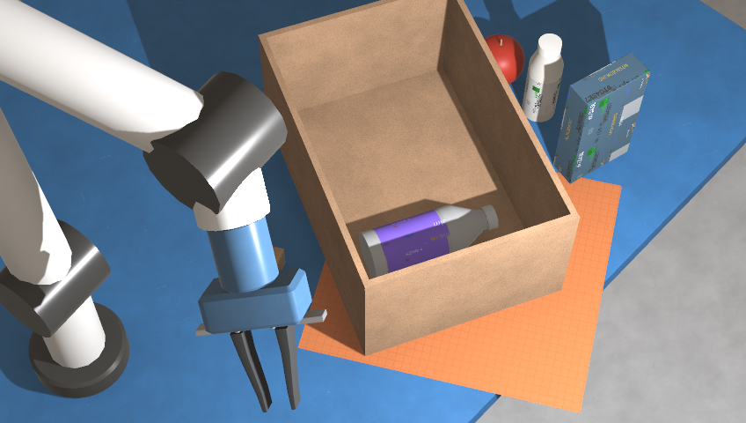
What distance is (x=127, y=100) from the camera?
1123mm

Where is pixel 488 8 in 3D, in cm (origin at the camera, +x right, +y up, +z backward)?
(16.5, 28.9, -189.6)

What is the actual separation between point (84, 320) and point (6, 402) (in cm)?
17.4

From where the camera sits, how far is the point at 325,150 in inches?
69.29

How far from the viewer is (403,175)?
1.739 metres

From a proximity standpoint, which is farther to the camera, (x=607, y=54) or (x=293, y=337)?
(x=607, y=54)

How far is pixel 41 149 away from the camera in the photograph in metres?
1.763

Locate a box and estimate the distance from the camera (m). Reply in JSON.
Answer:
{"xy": [600, 117], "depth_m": 1.636}

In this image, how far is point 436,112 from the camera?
5.885ft

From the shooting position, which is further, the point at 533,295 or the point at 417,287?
the point at 533,295

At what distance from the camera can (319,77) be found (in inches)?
68.91

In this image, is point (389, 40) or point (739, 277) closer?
point (389, 40)

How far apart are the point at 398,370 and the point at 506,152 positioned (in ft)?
1.011

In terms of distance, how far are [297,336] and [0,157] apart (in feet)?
1.628

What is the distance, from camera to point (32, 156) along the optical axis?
1.757 metres

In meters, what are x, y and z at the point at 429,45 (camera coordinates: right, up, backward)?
(0.076, 0.222, -1.781)

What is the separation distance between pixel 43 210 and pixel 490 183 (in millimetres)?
627

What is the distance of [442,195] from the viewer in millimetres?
1723
